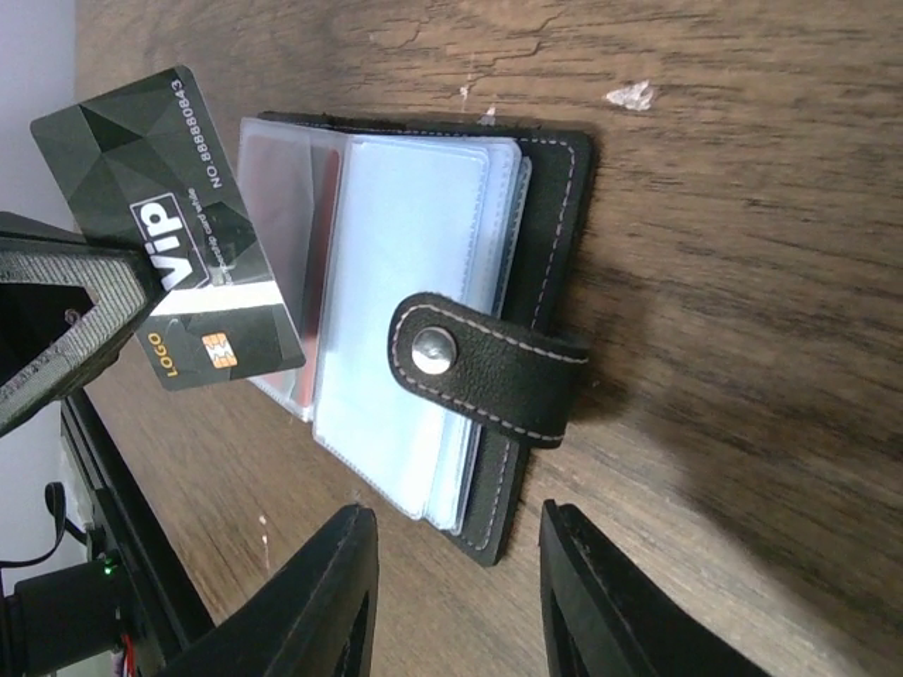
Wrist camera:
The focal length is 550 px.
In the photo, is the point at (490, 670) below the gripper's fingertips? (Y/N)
Y

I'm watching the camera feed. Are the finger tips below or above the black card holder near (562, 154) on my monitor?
Below

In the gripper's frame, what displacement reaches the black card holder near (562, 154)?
Right 2.1 cm / up 5.8 cm / forward 4.9 cm

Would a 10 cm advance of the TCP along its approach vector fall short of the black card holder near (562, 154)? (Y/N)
N

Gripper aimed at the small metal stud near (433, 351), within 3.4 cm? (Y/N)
Y

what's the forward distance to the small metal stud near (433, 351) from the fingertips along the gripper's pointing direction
2.7 cm

